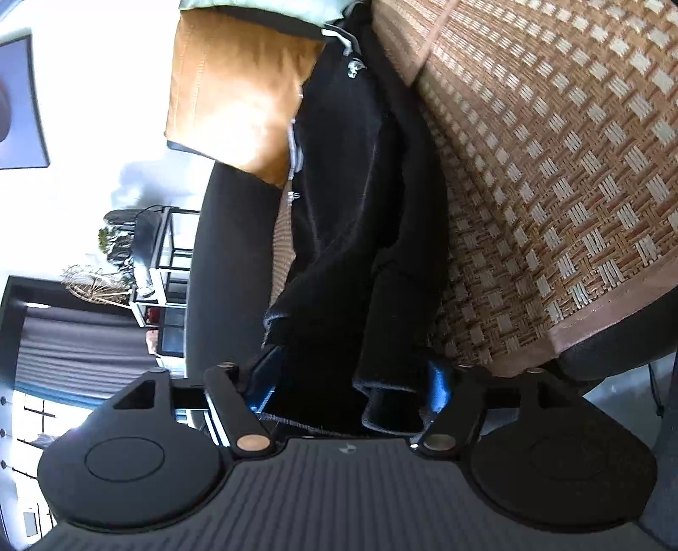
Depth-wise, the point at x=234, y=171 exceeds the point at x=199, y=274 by 6.2 in.
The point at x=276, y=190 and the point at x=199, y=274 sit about 13.6 in from each other.
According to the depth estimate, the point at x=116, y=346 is 66.3 in from the camera.
